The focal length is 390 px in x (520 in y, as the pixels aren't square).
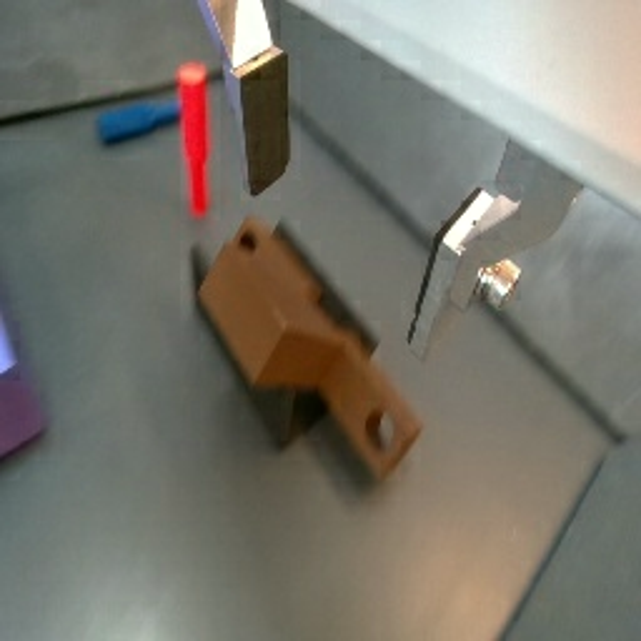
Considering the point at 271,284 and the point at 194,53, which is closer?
the point at 271,284

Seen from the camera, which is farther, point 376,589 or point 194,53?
point 194,53

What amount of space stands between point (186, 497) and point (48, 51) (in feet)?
1.342

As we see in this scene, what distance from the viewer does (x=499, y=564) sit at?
0.823 feet

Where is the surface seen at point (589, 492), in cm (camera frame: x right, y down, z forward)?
(19.9, 9.1, 27.9)

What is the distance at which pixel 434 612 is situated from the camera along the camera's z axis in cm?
23.0

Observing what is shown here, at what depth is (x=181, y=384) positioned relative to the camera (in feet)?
0.931

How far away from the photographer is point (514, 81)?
6.3 cm

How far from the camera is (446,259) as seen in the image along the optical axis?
0.106 metres

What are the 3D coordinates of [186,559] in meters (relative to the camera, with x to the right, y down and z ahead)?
(-0.073, 0.102, 0.224)

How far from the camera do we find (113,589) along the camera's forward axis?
211 mm

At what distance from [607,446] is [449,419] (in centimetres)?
13.5

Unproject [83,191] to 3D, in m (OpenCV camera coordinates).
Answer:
(-0.221, -0.095, 0.374)

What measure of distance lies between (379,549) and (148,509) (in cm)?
14.3

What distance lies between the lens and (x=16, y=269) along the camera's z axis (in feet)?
1.028

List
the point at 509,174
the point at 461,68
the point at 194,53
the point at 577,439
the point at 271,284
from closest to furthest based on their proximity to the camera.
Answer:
the point at 461,68
the point at 509,174
the point at 271,284
the point at 577,439
the point at 194,53

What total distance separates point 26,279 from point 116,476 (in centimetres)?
16.0

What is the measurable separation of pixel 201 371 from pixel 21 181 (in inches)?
9.64

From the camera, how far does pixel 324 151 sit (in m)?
0.481

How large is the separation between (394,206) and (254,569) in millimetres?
316

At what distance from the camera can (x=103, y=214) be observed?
14.30 inches

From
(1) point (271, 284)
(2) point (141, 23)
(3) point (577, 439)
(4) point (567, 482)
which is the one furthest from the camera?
(2) point (141, 23)
